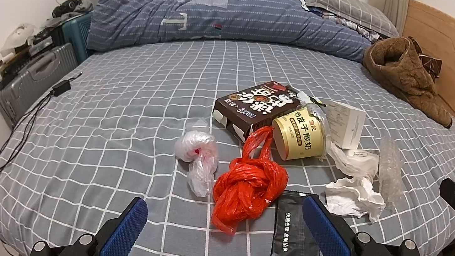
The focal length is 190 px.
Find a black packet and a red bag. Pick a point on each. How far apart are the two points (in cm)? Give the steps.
Black packet: at (293, 241), depth ≈ 19.3 cm
Red bag: at (249, 188), depth ≈ 20.4 cm
Offset in the image plane ≈ 8.3 cm
Depth offset = 20.4 − 19.3 = 1.1 cm
Total distance = √(offset in the image plane² + depth offset²) = √(8.3² + 1.1²) = 8.4 cm
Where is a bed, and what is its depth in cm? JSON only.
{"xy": [100, 135], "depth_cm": 31.6}
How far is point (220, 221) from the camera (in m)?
0.179
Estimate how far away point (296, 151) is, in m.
0.257
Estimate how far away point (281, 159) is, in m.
0.293
